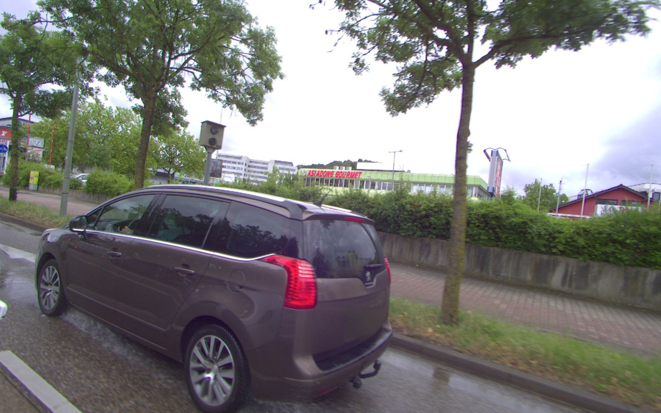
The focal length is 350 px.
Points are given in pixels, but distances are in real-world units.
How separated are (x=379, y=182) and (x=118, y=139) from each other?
132 feet

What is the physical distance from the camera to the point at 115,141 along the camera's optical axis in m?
43.4

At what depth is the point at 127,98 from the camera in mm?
12243

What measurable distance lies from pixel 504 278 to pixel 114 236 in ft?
31.6

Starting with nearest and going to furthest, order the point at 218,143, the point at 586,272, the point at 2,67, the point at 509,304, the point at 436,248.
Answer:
the point at 509,304, the point at 218,143, the point at 586,272, the point at 436,248, the point at 2,67

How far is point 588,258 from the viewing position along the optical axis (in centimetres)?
876

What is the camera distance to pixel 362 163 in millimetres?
64314

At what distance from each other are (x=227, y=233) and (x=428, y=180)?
56342 millimetres

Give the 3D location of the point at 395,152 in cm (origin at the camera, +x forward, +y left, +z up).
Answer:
(3246, -610, 480)

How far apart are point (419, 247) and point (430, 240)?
0.39 metres

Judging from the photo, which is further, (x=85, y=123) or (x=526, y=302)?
(x=85, y=123)

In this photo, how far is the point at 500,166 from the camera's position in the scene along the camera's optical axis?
25690mm

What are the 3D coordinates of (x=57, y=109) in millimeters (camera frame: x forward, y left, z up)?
(15143, 11723, 3979)

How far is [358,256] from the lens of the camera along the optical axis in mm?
2301

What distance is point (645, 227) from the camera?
8.08 m

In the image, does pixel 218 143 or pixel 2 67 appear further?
pixel 2 67

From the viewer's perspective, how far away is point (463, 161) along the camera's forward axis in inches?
197

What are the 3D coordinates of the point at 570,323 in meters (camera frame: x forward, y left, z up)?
(6.14, -4.30, -2.03)

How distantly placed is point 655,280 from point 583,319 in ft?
10.7

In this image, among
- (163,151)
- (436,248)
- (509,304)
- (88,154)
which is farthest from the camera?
(163,151)

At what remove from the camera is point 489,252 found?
1000 cm

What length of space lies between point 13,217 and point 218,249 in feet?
43.6

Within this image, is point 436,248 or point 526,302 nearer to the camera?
point 526,302
